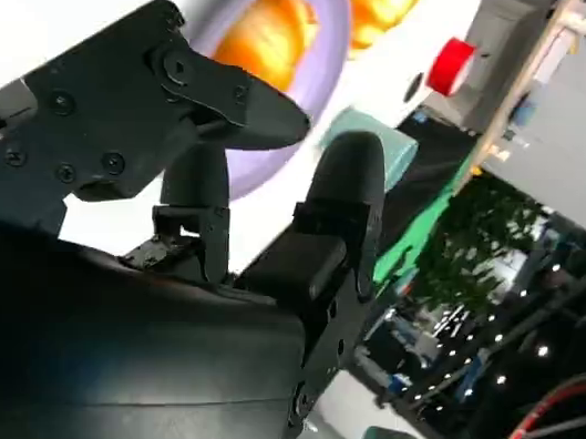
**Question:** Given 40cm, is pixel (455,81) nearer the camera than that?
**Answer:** No

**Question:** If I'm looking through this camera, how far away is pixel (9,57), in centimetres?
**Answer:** 19.6cm

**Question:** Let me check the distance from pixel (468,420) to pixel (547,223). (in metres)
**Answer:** 2.582m

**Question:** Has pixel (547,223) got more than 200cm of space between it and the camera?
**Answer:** Yes

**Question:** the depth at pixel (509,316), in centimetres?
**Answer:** 496.9cm

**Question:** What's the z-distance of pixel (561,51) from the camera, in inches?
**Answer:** 70.2in

